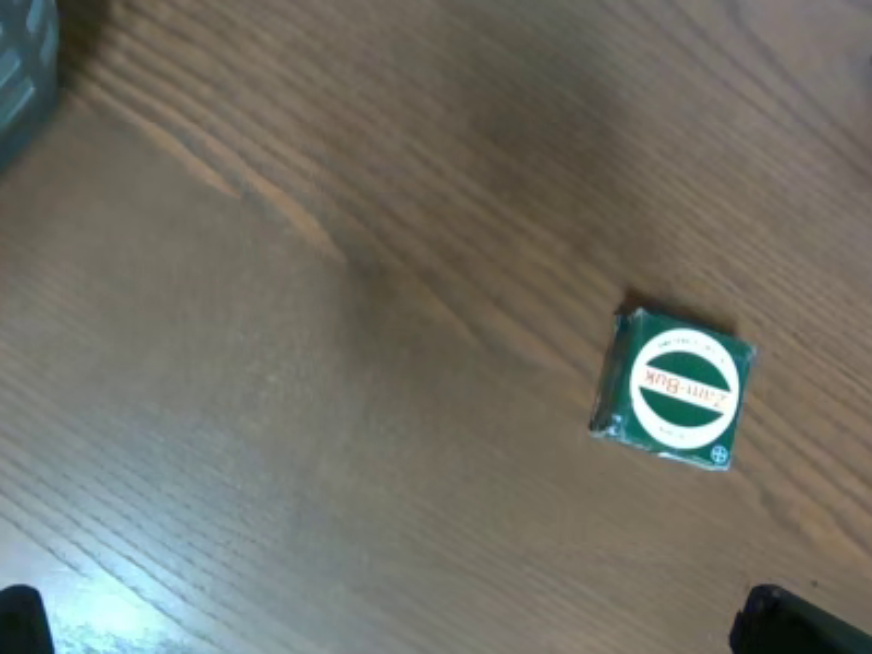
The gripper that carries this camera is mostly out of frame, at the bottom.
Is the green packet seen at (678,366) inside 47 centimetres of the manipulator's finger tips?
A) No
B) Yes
B)
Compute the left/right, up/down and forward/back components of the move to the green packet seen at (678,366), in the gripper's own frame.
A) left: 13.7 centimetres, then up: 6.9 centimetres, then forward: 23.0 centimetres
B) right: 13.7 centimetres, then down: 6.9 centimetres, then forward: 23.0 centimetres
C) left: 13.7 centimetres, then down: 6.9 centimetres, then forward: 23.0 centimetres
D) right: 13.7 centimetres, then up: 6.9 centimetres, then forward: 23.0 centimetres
B)
